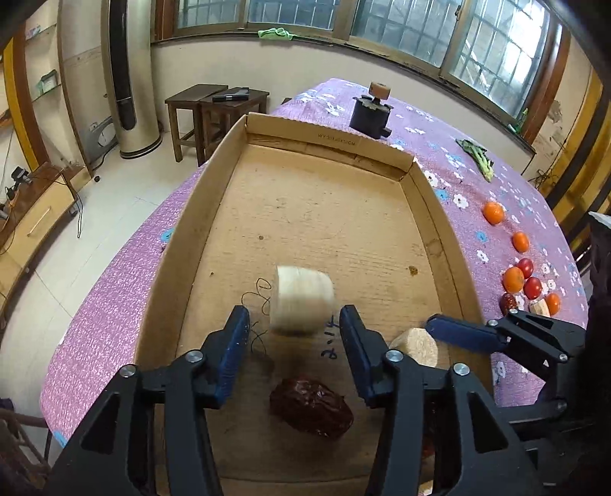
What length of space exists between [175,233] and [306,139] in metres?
0.181

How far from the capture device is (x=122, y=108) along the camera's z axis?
3.546 ft

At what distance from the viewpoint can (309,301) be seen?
0.370 feet

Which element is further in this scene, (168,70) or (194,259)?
(168,70)

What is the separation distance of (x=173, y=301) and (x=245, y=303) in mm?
44

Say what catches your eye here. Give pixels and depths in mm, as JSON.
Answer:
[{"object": "pale round fruit chunk", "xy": [301, 301], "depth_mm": 112}, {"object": "green vegetable", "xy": [477, 156], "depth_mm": 400}, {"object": "cardboard tray", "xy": [225, 160], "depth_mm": 184}, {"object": "black holder", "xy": [370, 112], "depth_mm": 305}]

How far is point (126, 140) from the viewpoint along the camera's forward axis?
51.40 inches

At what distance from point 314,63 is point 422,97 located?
63.7cm

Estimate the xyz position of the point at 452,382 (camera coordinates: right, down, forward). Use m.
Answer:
(0.055, 0.046, 0.058)

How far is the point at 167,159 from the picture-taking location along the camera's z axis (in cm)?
144.3

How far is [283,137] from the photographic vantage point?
23.5 cm

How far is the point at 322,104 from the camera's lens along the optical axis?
1.235ft

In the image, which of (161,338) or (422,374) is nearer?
(422,374)

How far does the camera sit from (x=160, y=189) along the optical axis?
1.264 m

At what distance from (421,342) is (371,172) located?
20.5 centimetres

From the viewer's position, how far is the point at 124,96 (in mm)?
1019

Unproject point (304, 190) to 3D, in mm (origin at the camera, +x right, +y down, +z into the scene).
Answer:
(9, -55, 211)

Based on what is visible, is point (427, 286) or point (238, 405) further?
point (427, 286)
